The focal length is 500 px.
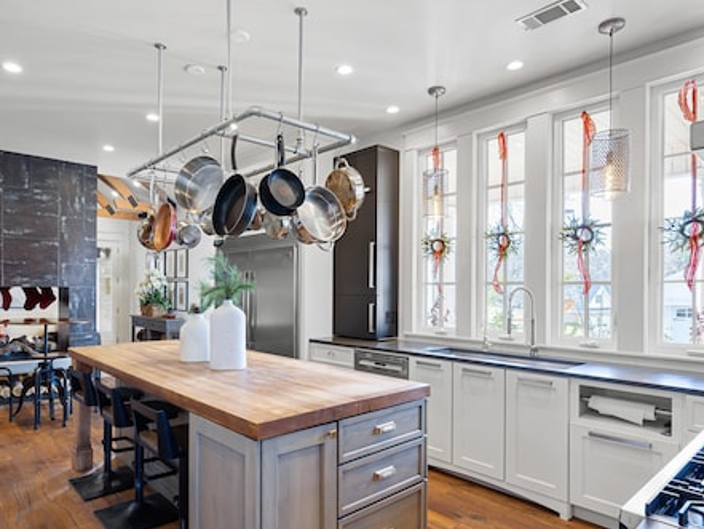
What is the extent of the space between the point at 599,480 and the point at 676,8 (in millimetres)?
2615

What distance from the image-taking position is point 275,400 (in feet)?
6.30

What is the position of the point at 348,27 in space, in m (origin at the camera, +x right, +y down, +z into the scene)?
(-0.03, -1.40, 3.05)

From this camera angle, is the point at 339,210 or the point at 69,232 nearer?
the point at 339,210

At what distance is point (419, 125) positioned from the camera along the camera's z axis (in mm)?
4666

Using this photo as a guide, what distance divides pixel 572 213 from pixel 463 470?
6.51 feet

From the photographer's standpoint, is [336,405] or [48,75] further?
[48,75]

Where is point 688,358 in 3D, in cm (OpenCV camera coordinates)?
(200, 57, 317)

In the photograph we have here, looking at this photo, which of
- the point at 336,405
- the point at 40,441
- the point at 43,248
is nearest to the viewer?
the point at 336,405

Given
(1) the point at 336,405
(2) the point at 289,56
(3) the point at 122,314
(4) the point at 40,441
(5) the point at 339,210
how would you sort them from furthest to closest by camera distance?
(3) the point at 122,314 → (4) the point at 40,441 → (2) the point at 289,56 → (5) the point at 339,210 → (1) the point at 336,405

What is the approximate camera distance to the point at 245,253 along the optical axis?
556cm

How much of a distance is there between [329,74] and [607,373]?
8.78 feet

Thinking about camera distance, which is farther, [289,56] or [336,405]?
[289,56]

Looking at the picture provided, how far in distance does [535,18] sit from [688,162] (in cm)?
132

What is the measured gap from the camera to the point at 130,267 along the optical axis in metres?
10.1

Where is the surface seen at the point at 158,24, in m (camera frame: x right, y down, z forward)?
(-1.15, -1.41, 2.92)

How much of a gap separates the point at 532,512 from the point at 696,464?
2.06 metres

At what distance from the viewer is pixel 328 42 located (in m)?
3.21

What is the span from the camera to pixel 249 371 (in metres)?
2.57

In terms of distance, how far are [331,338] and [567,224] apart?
2.32 metres

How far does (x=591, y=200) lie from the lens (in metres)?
3.67

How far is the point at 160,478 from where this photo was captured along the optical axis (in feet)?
9.19

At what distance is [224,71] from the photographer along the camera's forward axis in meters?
3.57
